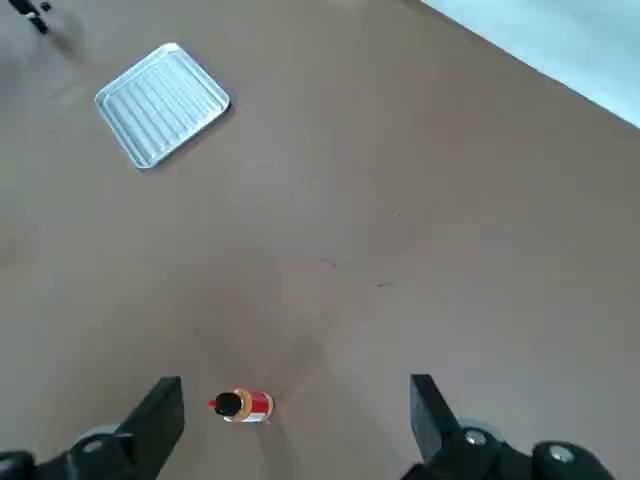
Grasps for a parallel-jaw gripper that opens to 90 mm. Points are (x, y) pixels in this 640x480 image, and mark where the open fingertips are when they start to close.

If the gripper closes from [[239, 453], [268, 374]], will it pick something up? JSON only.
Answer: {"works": false, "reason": "slips"}

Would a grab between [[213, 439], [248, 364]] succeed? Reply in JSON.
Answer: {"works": true}

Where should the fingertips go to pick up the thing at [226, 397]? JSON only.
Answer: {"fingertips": [[236, 432], [242, 379]]}

